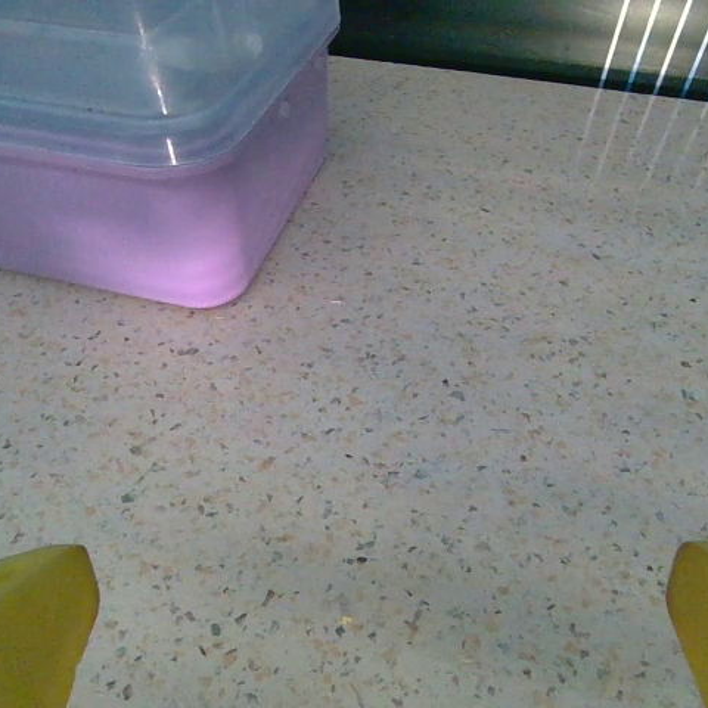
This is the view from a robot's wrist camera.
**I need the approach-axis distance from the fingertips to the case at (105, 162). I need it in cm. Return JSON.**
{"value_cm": 11.6}

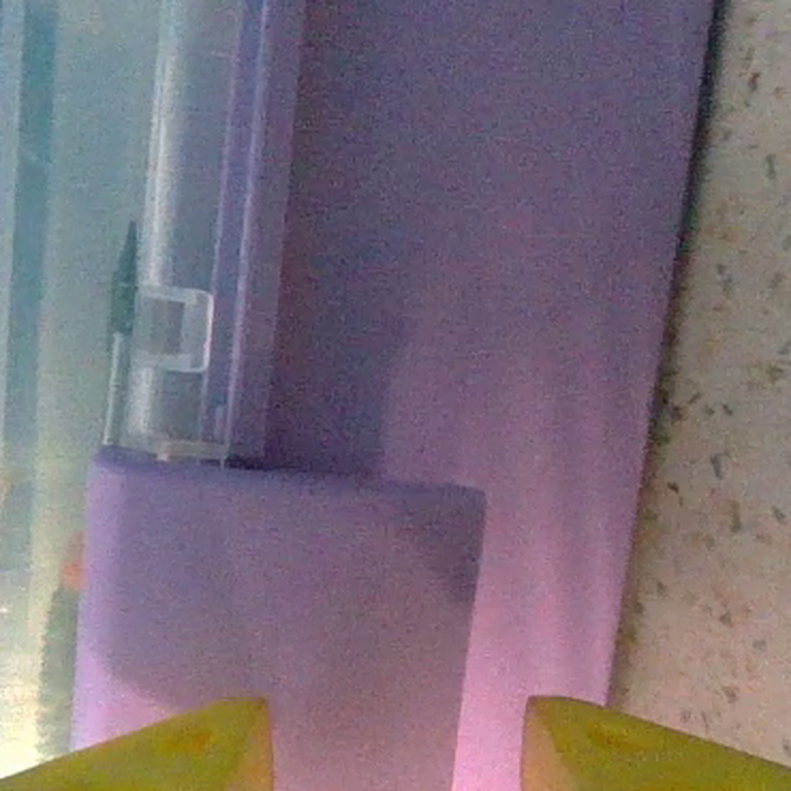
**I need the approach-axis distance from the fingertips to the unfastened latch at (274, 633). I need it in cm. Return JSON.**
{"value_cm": 1.4}

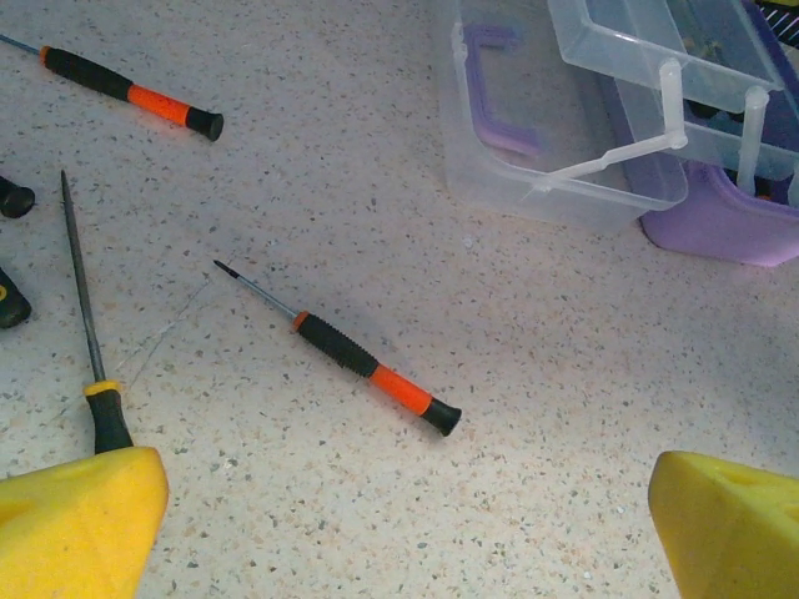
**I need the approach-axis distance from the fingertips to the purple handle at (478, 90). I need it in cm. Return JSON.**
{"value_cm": 33.3}

